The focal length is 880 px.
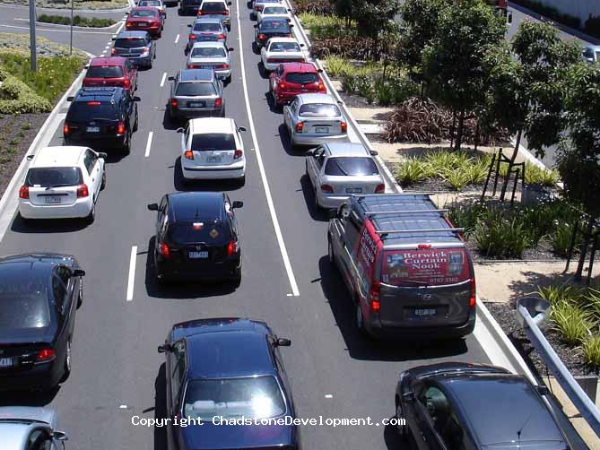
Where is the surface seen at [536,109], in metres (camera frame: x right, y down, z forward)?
(4.76, -2.33, 17.92)

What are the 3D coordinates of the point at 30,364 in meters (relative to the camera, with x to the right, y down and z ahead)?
(-3.40, 1.76, 10.99)

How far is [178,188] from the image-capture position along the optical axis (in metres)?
20.7

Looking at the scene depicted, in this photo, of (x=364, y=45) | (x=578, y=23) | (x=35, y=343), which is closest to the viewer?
(x=35, y=343)

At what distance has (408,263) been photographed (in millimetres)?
12582

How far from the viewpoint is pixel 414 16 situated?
28.4 metres

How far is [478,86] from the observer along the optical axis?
73.2 ft

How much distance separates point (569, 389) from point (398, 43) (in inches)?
822

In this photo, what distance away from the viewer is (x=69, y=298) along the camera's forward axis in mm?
12586

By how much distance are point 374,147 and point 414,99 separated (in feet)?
12.2

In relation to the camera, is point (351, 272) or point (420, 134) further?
point (420, 134)

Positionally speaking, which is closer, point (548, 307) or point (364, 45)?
point (548, 307)

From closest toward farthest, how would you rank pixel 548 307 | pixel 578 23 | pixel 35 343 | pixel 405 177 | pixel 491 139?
pixel 35 343 < pixel 548 307 < pixel 405 177 < pixel 491 139 < pixel 578 23

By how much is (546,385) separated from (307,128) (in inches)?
497

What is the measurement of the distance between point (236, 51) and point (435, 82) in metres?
18.1

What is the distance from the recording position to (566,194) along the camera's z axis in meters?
15.4

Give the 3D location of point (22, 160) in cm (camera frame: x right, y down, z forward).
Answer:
(-714, -165, 2227)

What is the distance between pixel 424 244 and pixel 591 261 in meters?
4.28

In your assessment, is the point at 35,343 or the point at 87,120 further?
the point at 87,120

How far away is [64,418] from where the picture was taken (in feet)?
36.4

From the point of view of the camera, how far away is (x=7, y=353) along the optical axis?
10909mm

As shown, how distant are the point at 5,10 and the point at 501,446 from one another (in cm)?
4992

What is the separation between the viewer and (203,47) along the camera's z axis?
3257 centimetres
